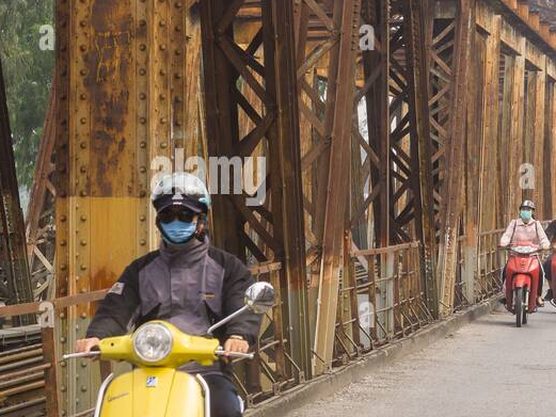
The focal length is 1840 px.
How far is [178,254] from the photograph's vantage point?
6.94m

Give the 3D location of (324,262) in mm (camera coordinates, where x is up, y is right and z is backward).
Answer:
(-453, 389, -15319)

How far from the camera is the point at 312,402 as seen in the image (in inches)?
542

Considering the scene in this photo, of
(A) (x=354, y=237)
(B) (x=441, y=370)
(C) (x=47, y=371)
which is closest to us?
(C) (x=47, y=371)

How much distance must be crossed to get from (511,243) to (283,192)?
974 cm

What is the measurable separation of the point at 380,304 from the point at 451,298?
4.09 metres

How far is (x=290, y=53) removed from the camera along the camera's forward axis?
520 inches

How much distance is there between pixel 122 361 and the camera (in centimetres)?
665

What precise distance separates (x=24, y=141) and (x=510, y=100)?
9.43 m

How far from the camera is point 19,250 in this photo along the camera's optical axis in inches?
628

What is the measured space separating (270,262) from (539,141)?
28.2 m

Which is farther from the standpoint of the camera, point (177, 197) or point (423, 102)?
point (423, 102)

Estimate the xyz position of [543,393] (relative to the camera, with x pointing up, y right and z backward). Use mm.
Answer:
(-1478, 2125, -14812)

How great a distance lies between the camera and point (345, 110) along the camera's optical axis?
15119mm

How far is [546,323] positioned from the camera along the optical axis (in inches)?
916

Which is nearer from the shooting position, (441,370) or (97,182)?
(97,182)

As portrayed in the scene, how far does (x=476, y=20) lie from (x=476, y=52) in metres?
0.61

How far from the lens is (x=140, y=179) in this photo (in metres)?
9.81

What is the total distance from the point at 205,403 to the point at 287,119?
21.7 ft

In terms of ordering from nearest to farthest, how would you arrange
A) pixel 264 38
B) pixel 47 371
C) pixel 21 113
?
pixel 47 371 → pixel 264 38 → pixel 21 113

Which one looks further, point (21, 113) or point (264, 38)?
point (21, 113)

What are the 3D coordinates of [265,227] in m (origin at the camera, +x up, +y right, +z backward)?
(-0.14, -0.10, -13.65)

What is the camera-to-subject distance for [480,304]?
2539 centimetres
